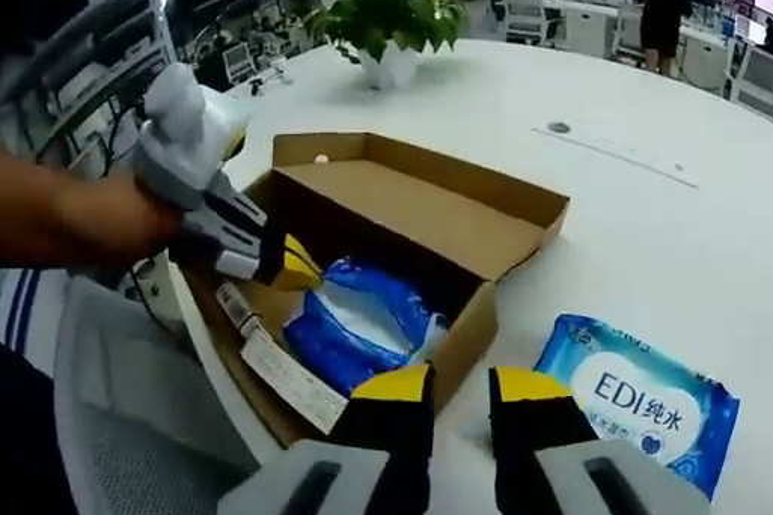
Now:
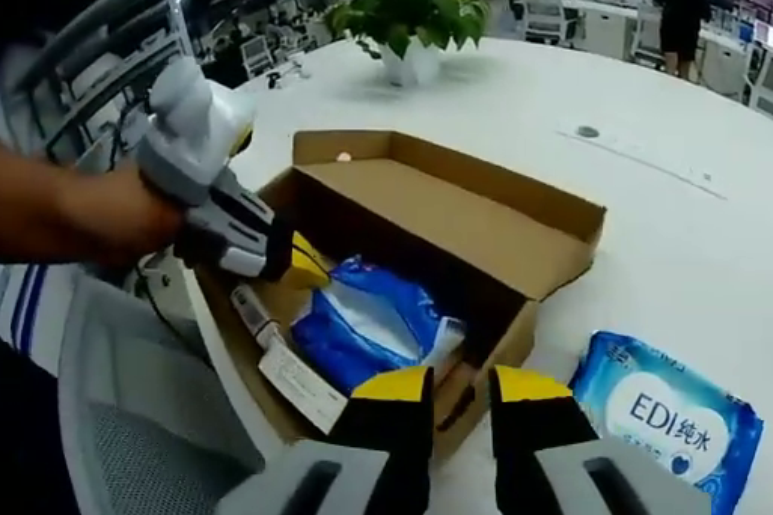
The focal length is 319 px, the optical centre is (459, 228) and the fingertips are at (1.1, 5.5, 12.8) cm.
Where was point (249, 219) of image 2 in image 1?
[242, 222]
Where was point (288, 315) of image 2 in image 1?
[279, 315]
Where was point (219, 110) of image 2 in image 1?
[212, 116]
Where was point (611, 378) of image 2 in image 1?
[574, 358]
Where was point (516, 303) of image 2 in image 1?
[474, 285]
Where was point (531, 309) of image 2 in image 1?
[487, 290]
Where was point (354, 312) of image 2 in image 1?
[346, 311]
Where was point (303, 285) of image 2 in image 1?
[295, 286]
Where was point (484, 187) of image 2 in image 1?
[455, 183]
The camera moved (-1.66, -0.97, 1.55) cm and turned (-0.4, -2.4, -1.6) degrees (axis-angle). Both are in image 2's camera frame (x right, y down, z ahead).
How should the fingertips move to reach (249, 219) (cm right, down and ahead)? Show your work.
Match in image 1: (242, 222)
Lens distortion: too large to triangulate
Depth ~ 20.8 cm
Right of the camera ~ -16.2 cm
Down from the camera ~ -0.7 cm
From the fingertips = (right, down, depth) - fingertips = (-16.2, -0.7, 20.8) - (1.1, 5.5, 12.8) = (-17.3, -6.2, 8.0) cm
Would closing now pinch that exact spot? no
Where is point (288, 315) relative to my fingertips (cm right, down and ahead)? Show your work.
Match in image 1: (279, 315)
Lens distortion: too large to triangulate
Depth ~ 26.9 cm
Right of the camera ~ -16.5 cm
Down from the camera ~ 8.5 cm
From the fingertips = (right, down, depth) - fingertips = (-16.5, 8.5, 26.9) - (1.1, 5.5, 12.8) = (-17.6, 3.0, 14.1) cm
Would closing now pinch that exact spot? no
